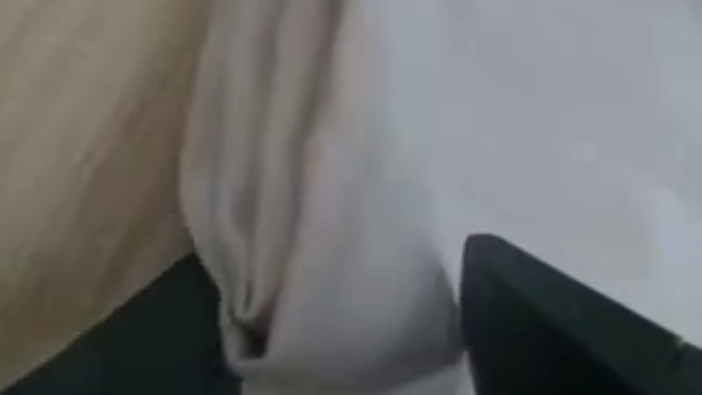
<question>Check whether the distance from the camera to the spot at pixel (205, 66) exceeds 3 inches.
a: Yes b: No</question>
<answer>a</answer>
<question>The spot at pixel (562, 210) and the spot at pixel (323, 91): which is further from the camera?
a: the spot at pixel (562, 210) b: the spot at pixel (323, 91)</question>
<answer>a</answer>
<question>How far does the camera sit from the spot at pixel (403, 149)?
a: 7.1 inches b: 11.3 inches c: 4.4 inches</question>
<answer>c</answer>
